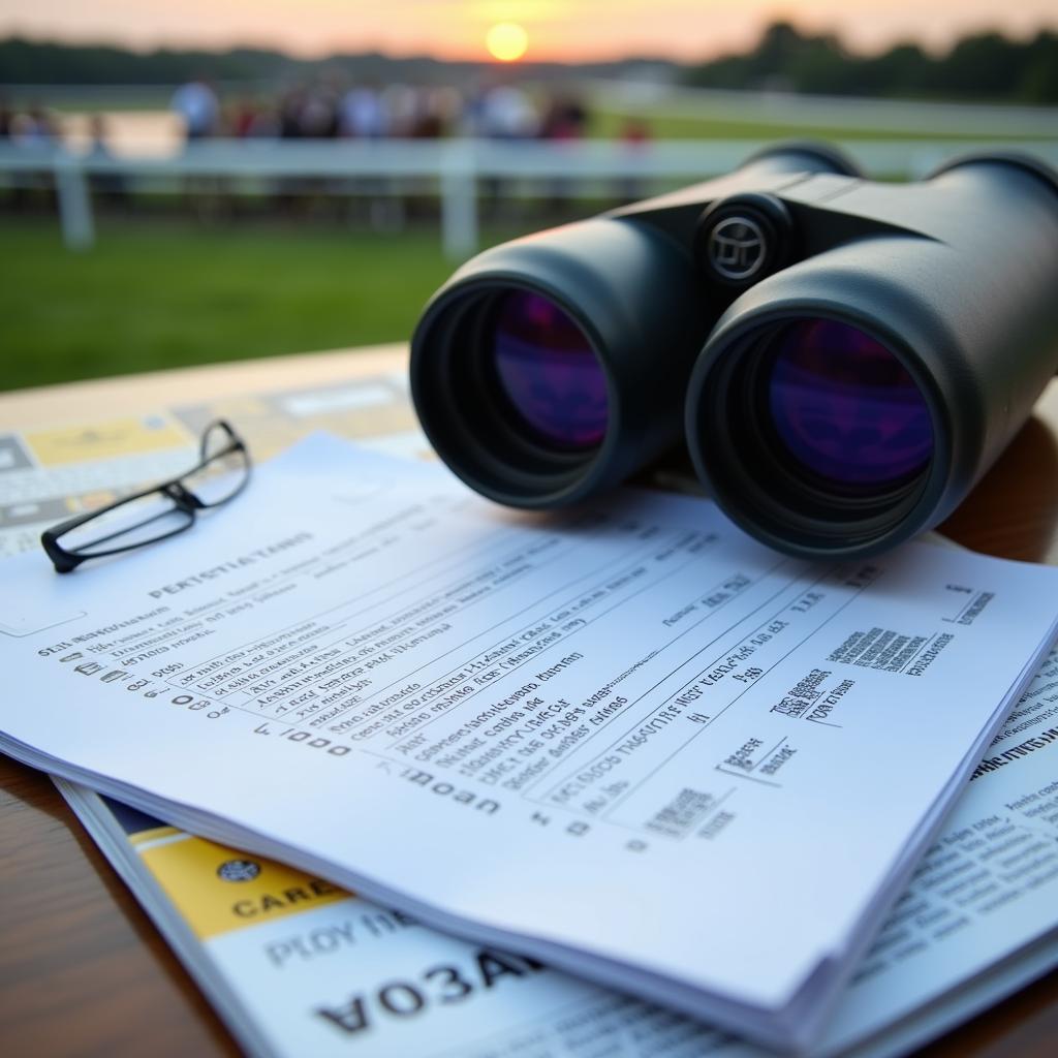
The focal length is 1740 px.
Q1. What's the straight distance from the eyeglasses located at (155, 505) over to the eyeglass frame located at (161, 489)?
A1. about 1.6 centimeters

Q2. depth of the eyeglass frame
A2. about 81.6 centimeters

